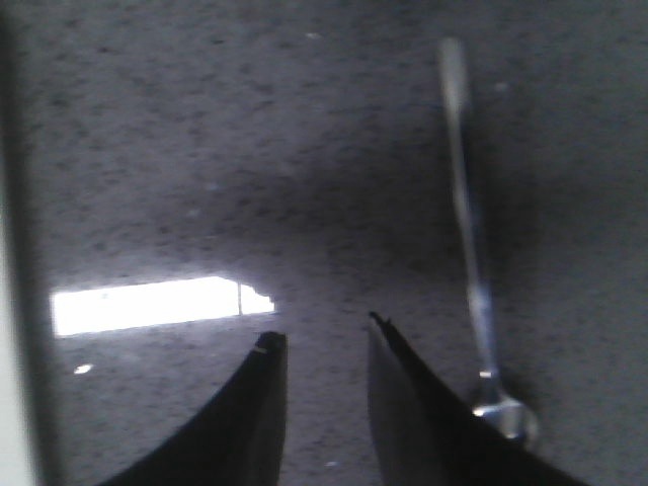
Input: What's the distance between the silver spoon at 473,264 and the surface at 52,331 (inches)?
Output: 6.6
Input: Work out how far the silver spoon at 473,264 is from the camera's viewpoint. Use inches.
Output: 7.9
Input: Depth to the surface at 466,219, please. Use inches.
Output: 7.8
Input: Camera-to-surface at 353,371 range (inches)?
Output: 8.1
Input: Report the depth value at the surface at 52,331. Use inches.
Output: 7.7
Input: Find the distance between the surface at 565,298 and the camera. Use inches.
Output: 8.1
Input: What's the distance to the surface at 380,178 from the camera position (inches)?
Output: 7.7
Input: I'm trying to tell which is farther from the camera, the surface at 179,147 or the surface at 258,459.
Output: surface at 179,147
